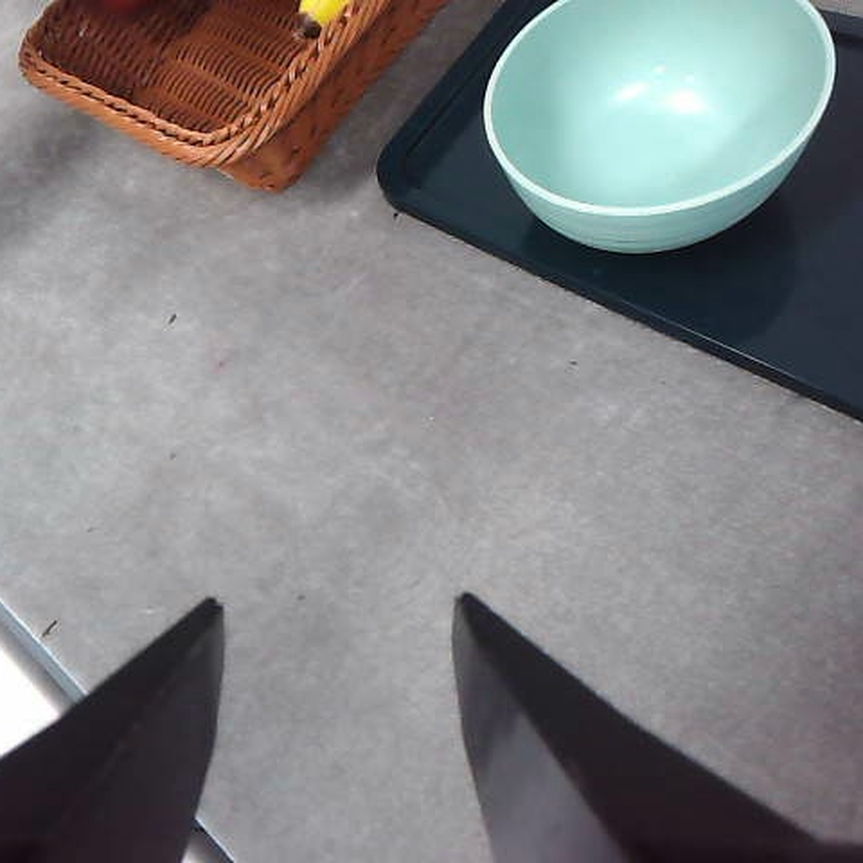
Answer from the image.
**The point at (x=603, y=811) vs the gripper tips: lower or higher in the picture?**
lower

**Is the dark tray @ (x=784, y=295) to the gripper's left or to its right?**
right

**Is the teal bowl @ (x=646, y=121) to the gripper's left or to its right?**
right

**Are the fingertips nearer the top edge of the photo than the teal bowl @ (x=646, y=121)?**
no

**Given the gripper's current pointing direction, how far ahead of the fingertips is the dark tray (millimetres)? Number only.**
197

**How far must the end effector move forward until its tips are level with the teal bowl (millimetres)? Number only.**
273

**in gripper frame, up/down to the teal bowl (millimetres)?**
up: 69

